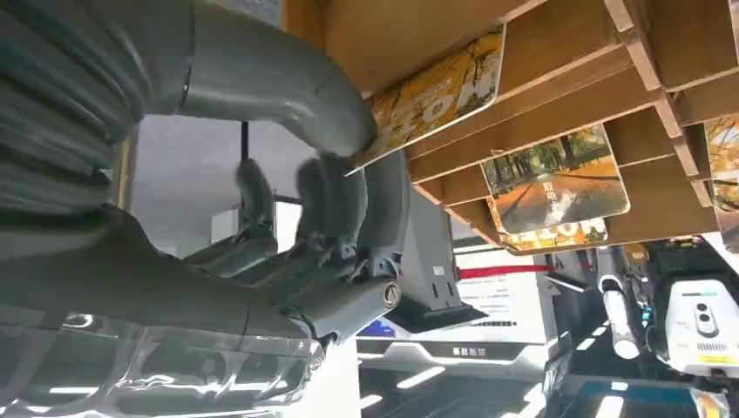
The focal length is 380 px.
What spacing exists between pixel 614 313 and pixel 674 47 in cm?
195.7

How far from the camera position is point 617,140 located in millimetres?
155

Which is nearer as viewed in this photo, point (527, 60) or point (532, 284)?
point (527, 60)

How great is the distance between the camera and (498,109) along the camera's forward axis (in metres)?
0.152

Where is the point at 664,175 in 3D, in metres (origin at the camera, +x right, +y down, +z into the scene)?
(0.139, -0.017, 0.176)

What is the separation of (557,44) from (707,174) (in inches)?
3.20

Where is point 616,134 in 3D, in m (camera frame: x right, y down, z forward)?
(0.103, -0.032, 0.156)

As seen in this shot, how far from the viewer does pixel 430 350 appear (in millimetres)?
7917

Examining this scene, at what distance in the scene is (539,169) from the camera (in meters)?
0.165

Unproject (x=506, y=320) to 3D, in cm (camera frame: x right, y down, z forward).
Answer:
(259.7, 205.9, 715.4)

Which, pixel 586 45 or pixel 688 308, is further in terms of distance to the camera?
pixel 688 308

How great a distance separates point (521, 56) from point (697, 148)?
8.2 cm

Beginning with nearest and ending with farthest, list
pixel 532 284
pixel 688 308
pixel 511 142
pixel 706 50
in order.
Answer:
1. pixel 706 50
2. pixel 511 142
3. pixel 688 308
4. pixel 532 284

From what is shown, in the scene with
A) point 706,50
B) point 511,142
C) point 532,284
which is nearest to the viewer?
point 706,50

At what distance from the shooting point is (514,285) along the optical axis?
280.62 inches

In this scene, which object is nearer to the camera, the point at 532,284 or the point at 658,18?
the point at 658,18

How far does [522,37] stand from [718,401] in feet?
6.650

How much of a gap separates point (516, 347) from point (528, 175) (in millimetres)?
7744

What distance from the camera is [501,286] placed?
7262mm

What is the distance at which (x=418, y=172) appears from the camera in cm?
18.5

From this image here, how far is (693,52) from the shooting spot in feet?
0.374

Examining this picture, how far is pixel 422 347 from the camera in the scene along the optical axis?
7965 millimetres
